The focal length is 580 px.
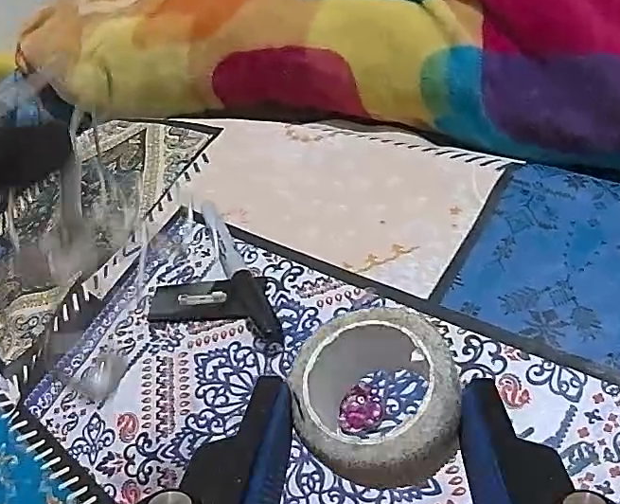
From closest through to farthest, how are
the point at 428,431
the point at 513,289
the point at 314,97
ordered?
the point at 428,431 → the point at 513,289 → the point at 314,97

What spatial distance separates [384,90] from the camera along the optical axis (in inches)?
16.45

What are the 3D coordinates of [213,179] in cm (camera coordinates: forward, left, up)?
(41.1, 6.9, 5.1)

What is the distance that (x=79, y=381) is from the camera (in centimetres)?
33.1

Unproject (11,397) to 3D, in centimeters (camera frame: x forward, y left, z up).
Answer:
(34.2, 19.9, -9.4)

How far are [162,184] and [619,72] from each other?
331mm

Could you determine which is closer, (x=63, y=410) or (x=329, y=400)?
(x=329, y=400)

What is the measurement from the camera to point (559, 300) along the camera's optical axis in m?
0.263

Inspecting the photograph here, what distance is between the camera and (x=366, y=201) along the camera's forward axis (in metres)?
0.348

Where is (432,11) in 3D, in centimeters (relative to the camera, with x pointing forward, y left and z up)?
(40.6, -8.9, 18.1)

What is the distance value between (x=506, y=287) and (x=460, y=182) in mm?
80

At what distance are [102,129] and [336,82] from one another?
9.65 inches

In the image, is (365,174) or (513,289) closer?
(513,289)

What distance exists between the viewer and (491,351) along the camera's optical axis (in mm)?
259

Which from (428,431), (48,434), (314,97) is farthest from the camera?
(314,97)

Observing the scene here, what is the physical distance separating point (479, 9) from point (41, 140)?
0.335m

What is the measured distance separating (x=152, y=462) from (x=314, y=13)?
35.6cm

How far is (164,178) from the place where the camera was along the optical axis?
0.439 m

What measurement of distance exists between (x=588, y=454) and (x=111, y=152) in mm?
448

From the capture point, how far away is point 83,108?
623 millimetres

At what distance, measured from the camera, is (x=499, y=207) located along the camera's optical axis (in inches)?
12.21

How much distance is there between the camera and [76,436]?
30.7 cm

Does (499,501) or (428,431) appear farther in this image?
(428,431)
